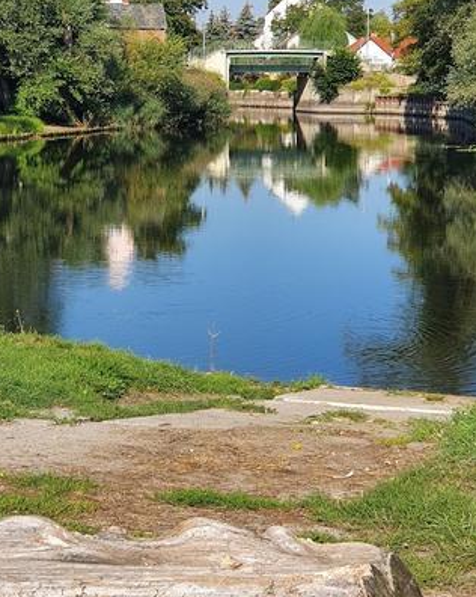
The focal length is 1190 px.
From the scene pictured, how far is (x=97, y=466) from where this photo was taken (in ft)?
36.8

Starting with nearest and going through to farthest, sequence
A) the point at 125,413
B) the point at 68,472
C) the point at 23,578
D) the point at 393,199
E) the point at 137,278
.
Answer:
1. the point at 23,578
2. the point at 68,472
3. the point at 125,413
4. the point at 137,278
5. the point at 393,199

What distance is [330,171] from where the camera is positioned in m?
61.0

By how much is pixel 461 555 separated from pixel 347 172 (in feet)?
174

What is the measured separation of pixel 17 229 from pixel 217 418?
24370 mm

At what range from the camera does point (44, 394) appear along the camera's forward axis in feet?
49.9

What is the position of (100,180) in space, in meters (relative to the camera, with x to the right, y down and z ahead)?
(-6.14, -5.26, 53.04)

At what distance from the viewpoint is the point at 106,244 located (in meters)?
35.1

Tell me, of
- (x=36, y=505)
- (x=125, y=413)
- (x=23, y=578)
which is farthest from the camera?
(x=125, y=413)

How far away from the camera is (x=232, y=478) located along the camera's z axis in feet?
35.5

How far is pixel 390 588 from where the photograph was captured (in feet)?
15.4

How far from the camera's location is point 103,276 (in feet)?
98.1

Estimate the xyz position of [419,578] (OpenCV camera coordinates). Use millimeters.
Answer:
(1128, 1738, 7468)

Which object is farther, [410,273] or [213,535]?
[410,273]

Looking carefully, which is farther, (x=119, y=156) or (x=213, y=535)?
(x=119, y=156)

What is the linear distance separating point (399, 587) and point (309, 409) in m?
10.9

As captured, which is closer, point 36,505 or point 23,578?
point 23,578

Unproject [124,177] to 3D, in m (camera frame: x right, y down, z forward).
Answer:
(-5.23, -5.58, 54.84)

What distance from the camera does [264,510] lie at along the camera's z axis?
9.25 m

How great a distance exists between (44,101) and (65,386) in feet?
209

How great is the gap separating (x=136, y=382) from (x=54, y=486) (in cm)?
717

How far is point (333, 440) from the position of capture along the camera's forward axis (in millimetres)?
12729

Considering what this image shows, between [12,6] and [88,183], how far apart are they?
90.3 ft
